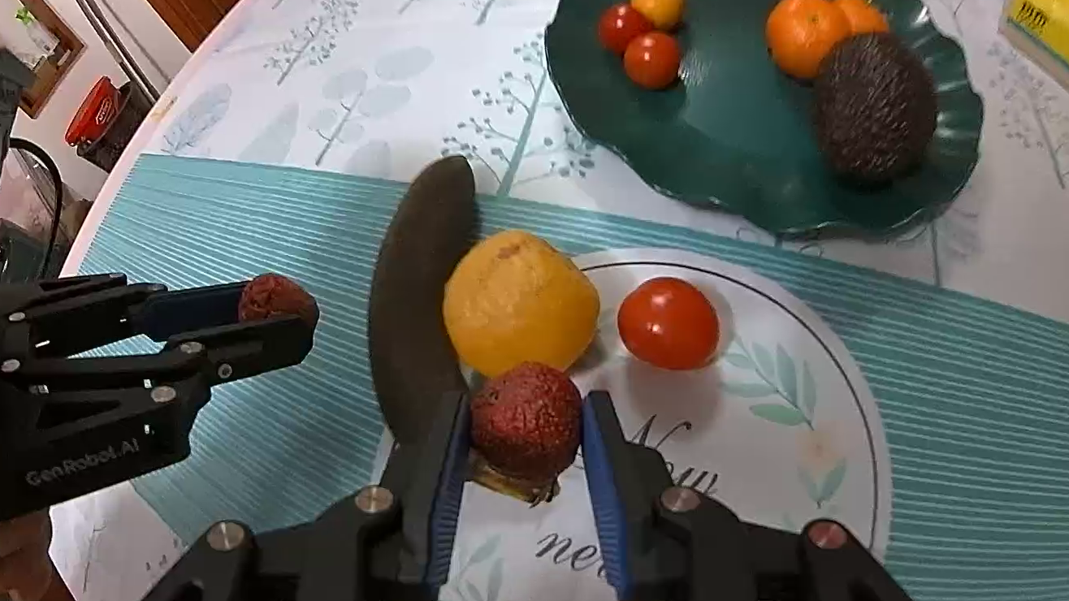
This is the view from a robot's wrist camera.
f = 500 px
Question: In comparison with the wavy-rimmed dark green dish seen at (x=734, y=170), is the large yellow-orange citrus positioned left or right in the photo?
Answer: left

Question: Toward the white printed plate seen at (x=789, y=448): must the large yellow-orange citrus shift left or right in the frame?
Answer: right

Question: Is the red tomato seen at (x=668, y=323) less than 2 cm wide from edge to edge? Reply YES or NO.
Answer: NO

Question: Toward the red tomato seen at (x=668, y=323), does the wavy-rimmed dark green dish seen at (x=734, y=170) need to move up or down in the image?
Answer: down

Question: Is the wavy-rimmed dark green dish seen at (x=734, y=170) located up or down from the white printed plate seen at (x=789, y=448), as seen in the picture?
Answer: up

